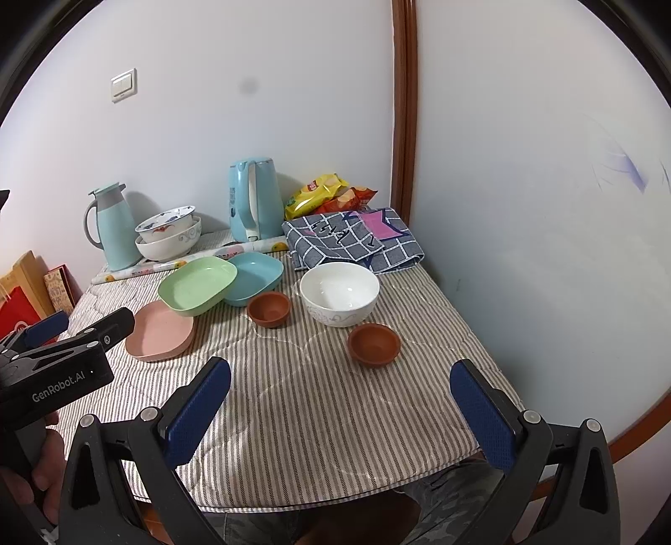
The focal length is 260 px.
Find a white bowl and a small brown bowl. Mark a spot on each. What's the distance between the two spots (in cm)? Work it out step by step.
White bowl: pixel (339, 294), depth: about 43.8 cm
Small brown bowl: pixel (373, 345), depth: about 36.1 cm
Offset in the image plane: about 8.7 cm
Depth offset = 43.8 - 36.1 = 7.7 cm
Total distance = sqrt(offset in the image plane^2 + depth offset^2) = sqrt(8.7^2 + 7.7^2) = 11.6 cm
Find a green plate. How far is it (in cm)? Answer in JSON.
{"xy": [196, 286], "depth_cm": 42.7}
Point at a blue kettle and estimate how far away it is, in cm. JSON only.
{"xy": [257, 208], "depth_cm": 55.7}
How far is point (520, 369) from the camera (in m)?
0.41
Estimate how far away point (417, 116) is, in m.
0.60
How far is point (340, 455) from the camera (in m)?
0.24
